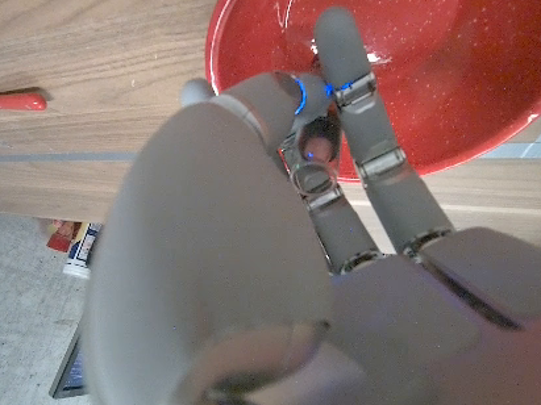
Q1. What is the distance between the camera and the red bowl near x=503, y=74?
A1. 16 centimeters.

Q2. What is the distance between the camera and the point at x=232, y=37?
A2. 15 centimeters.

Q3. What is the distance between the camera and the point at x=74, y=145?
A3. 35 centimeters.

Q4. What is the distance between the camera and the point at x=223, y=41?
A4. 14 centimeters.

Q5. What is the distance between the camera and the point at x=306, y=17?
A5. 18 centimeters.

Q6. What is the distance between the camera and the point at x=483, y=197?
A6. 32 centimeters.

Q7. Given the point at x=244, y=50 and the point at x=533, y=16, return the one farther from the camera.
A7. The point at x=244, y=50.

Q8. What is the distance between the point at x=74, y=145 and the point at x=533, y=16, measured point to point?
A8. 42 centimeters.

